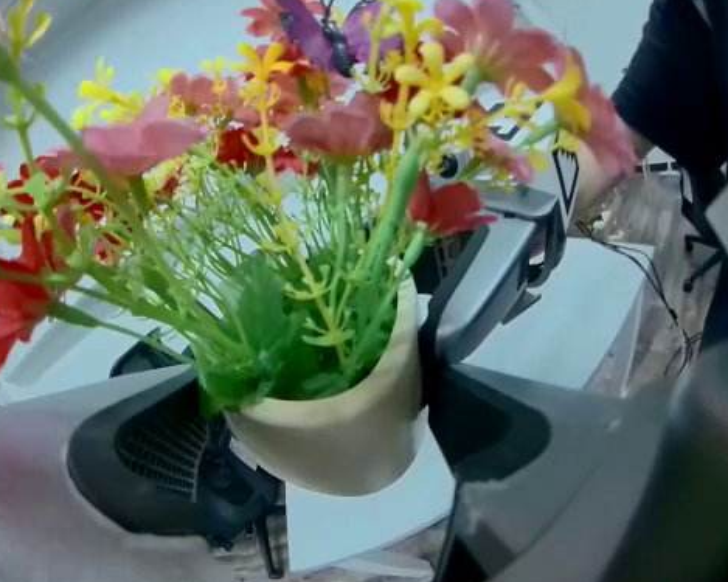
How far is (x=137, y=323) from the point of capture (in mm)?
950

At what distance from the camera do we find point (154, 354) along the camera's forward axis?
61.1 centimetres

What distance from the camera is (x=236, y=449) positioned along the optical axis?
78.1cm

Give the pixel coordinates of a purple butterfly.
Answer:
[298,19]

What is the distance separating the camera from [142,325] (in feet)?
3.152
